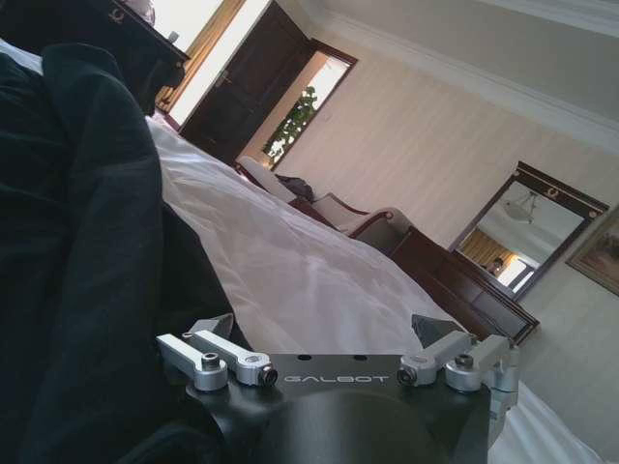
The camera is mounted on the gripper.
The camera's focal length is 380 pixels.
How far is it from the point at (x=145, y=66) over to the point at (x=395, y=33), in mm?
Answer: 2738 millimetres
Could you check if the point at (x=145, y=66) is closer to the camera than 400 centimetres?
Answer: yes
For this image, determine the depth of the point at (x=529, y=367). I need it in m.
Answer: 2.881 metres
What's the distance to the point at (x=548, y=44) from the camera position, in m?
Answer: 2.712 metres
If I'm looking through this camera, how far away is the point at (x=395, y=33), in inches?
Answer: 165.0 inches
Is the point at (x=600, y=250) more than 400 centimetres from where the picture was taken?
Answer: no
